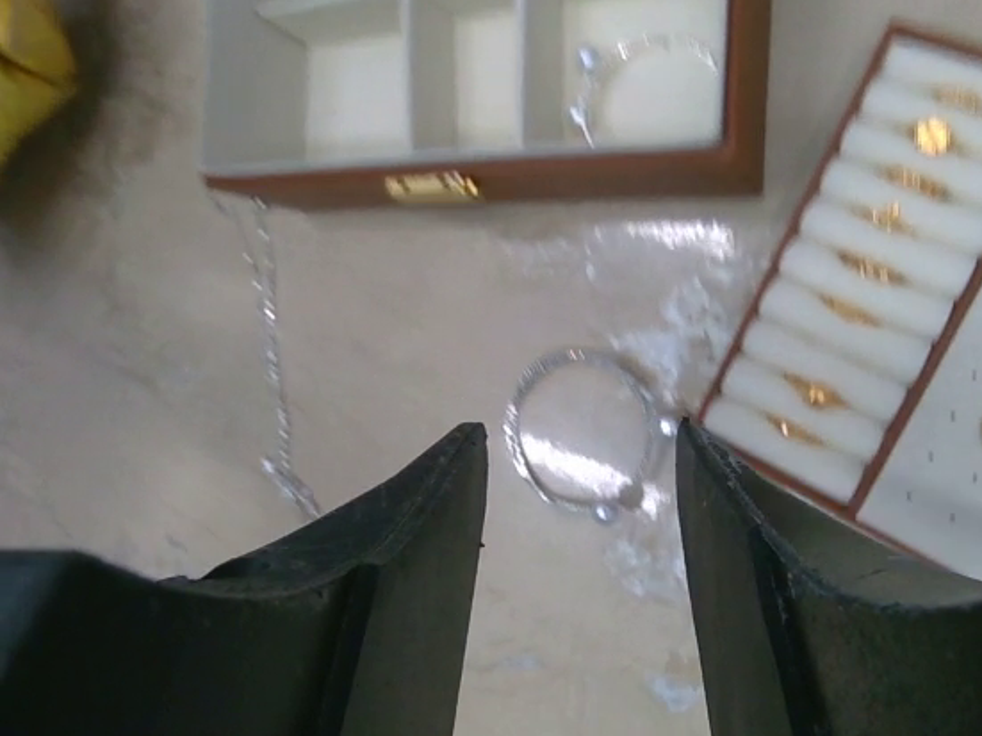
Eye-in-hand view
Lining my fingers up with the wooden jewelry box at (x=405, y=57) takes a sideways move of 7 centimeters to the left.
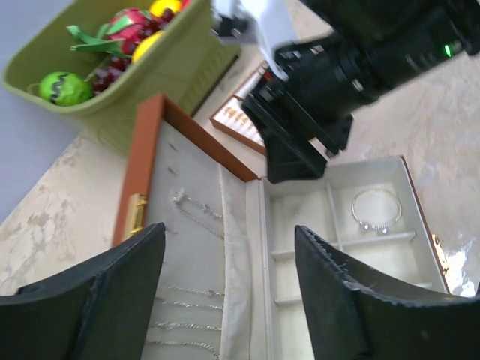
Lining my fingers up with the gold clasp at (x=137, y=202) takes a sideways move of 6 centimeters to the left.
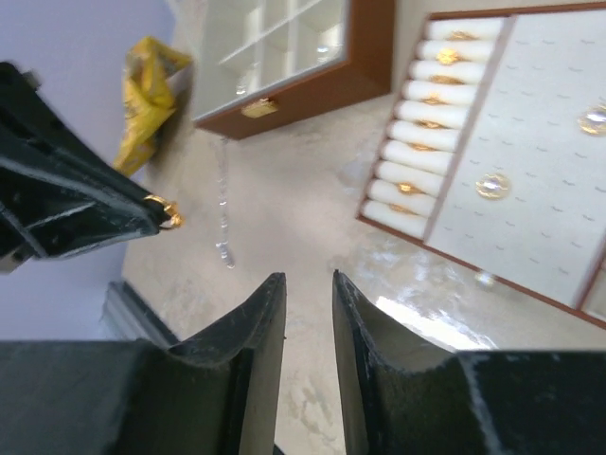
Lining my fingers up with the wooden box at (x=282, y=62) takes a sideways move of 3 centimeters to the left.
